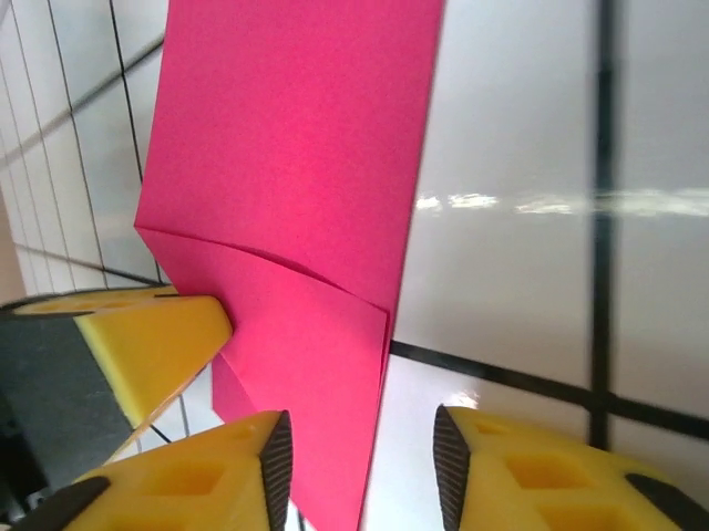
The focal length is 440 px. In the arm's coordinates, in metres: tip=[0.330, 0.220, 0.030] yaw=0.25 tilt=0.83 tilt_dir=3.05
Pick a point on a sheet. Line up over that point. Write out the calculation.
Sheet: pixel (289, 166)
Where the gripper would land: (421, 398)
Offset right in the image ≈ -0.046 m
Offset up in the image ≈ 0.056 m
Image right, in the arm's axes = (cos(yaw), sin(yaw)) = (cos(0.25), sin(0.25)) = (0.969, 0.247)
Image up, in the arm's axes = (-sin(yaw), cos(yaw)) = (-0.247, 0.969)
Move = offset right × image right + offset up × image up = -0.046 × (0.969, 0.247) + 0.056 × (-0.247, 0.969) = (-0.058, 0.043) m
New position = tip + move = (0.330, 0.220) + (-0.058, 0.043) = (0.272, 0.263) m
Distance to move = √((-0.058)² + 0.043²) = 0.072 m
Lined up already (within 0.02 m)? 0.072 ≥ 0.02, so no
